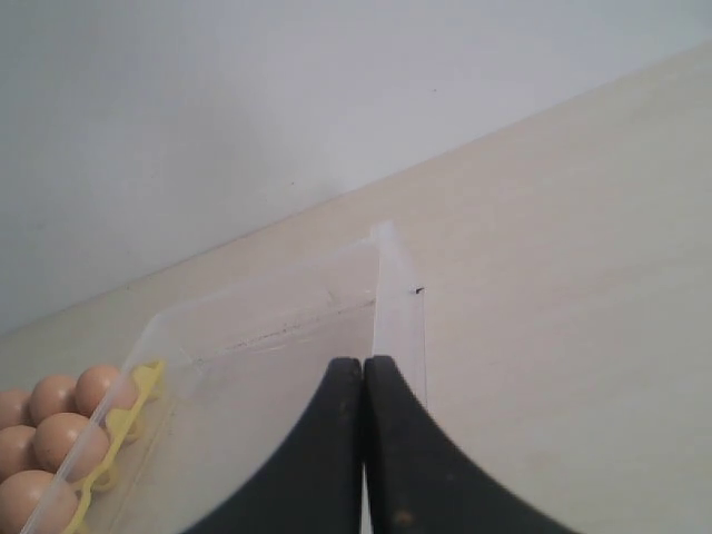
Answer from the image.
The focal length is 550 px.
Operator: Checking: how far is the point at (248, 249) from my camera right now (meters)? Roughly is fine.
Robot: I'd say 0.67 meters.
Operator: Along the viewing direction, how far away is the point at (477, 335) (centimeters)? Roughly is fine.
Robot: Roughly 39 centimeters.
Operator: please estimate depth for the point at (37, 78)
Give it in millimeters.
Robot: 595 millimeters or so.
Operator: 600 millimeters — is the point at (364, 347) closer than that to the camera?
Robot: yes
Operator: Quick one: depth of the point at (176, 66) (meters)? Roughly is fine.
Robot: The point at (176, 66) sits about 0.59 meters away.
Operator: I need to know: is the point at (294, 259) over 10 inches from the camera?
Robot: yes
